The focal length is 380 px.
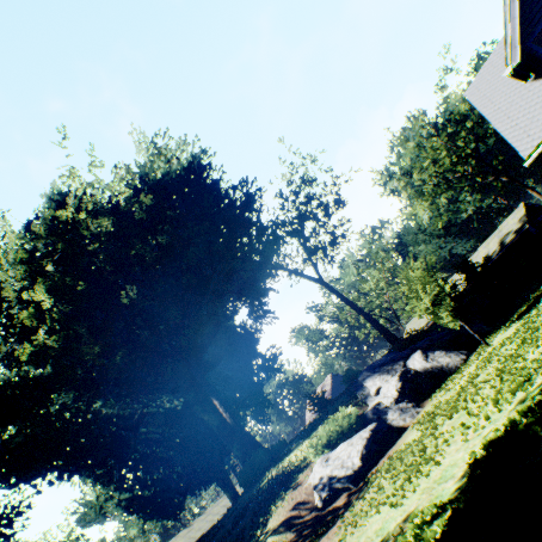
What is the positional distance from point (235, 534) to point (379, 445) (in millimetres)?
8085

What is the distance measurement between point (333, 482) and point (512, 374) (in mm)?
7148

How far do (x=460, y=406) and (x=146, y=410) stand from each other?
23935 millimetres

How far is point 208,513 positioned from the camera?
48288 mm

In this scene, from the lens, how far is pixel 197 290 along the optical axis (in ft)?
113

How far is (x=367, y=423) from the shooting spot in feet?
51.8

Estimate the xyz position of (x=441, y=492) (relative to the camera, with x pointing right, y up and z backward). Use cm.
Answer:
(259, -338, -557)

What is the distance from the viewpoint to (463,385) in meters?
12.2

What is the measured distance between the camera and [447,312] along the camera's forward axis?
15814 mm

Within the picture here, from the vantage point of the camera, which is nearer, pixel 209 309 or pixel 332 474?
pixel 332 474

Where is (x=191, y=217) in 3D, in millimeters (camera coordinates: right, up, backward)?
(-6353, 4165, -30954)

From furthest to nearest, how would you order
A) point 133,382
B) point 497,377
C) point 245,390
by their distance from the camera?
point 245,390, point 133,382, point 497,377

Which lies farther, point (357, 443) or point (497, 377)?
point (357, 443)

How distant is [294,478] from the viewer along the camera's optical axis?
15174mm

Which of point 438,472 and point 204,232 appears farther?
point 204,232

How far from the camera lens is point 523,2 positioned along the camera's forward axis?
11279 mm

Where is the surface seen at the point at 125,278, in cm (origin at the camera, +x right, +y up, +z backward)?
(-1063, -62, -2791)

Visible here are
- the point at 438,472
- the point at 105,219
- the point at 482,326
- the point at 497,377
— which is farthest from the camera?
the point at 105,219

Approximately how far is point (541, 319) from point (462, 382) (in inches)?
128

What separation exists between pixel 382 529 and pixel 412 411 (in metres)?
10.3

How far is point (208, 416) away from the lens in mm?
31156

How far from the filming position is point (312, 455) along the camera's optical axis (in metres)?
15.2

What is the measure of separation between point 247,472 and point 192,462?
2078 centimetres
